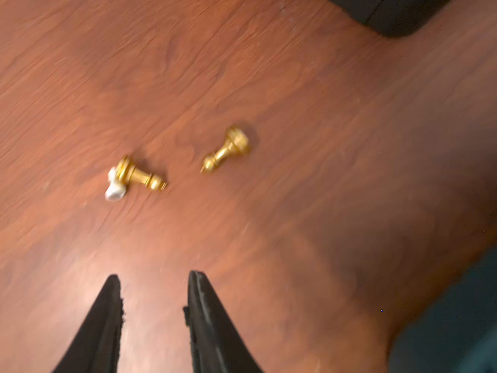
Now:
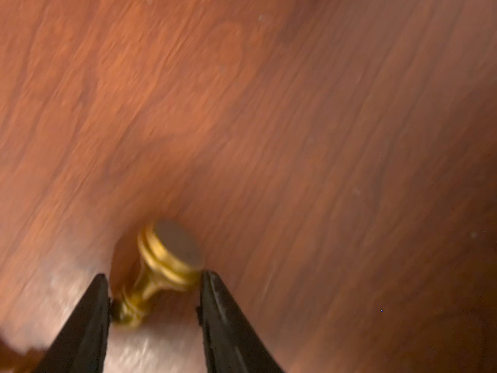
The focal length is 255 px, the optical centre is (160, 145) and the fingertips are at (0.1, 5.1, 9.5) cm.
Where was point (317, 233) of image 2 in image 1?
[314, 167]
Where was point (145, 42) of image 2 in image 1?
[251, 60]
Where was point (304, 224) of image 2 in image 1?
[308, 160]
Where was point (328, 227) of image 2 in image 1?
[321, 166]
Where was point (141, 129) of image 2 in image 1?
[238, 95]
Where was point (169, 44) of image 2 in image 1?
[263, 63]
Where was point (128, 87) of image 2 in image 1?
[239, 76]
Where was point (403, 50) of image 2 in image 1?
[387, 95]
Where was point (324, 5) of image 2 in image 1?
[347, 65]
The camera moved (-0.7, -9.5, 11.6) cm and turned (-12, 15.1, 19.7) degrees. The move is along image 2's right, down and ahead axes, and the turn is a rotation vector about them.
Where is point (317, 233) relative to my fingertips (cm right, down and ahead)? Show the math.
Same point in image 1: (314, 167)
Lens distortion: small
With the camera's turn undone = (314, 167) rotated by (12, -15.1, -19.7) degrees = (226, 77)
Disparity in y = 77 − 233 = -156 px
Pixels from centre = 77 − 145 = -68 px
Depth = (focal length × move down − pixels from centre × move ahead) ÷ disparity = (255 × (-9.5) − (-68) × 11.6) ÷ (-156) = (-2422.5 − (-788.8)) ÷ (-156) = -1633.7 ÷ (-156) = 10.5 cm
Right of the camera ≈ 6.5 cm
Down from the camera ≈ 3.3 cm
From the fingertips = (right, down, depth) − fingertips = (6.5, 3.3, 10.5) − (0.1, 5.1, 9.5) = (6.4, -1.8, 1.0) cm
If I closed now, would that point be between the fingertips? no
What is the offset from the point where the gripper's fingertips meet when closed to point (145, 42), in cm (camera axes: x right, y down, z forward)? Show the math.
Same point in image 1: (251, 60)
Lens distortion: small, but non-square pixels can throw off triangulation
Estimated depth ≈ 10.9 cm
Right of the camera ≈ -0.7 cm
Down from the camera ≈ -4.1 cm
From the fingertips = (right, down, depth) − fingertips = (-0.7, -4.1, 10.9) − (0.1, 5.1, 9.5) = (-0.8, -9.2, 1.4) cm
If I closed now, would that point be between the fingertips? no
